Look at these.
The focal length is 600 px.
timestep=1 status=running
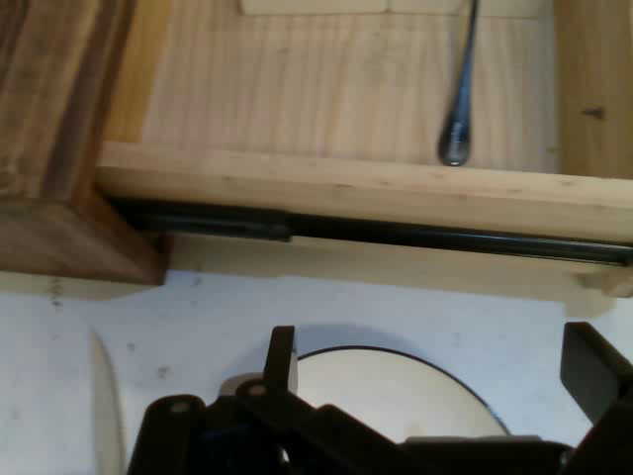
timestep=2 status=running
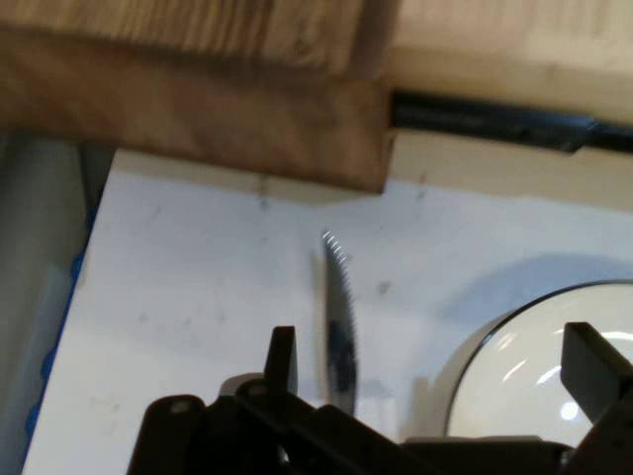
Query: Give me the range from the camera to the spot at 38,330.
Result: That's 28 in.
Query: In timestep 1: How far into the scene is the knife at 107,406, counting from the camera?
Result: It's about 15 in away.
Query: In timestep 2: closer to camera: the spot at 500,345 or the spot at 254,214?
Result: It's the spot at 500,345.
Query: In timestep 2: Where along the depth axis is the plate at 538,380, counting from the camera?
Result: The plate at 538,380 sits about 12 in away.
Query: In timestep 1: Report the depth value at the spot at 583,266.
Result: Depth: 14 in.
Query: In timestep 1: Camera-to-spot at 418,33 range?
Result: Estimated at 17 in.
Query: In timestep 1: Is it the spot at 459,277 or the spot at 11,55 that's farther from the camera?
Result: Probably the spot at 459,277.
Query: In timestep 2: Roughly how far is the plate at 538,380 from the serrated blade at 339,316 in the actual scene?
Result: Close to 4 in.
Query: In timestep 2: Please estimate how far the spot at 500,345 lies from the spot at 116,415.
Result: Estimated: 8 in.
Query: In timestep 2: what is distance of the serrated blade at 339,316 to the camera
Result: Roughly 13 in from the viewpoint.
